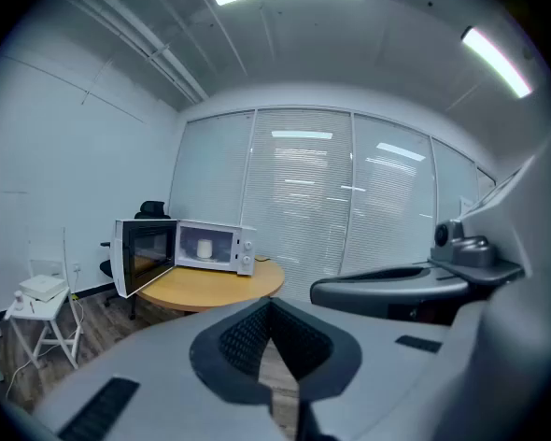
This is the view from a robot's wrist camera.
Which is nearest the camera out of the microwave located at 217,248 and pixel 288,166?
the microwave located at 217,248
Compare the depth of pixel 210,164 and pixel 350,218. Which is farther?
pixel 210,164
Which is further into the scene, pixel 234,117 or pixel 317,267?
pixel 234,117
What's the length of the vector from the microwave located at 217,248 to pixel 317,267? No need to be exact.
about 1.0 m
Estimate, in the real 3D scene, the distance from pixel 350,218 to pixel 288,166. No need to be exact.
about 0.8 m
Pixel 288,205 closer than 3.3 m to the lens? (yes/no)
yes
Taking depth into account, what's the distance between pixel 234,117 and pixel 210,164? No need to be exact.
about 0.7 m
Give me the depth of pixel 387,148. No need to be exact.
about 1.3 m
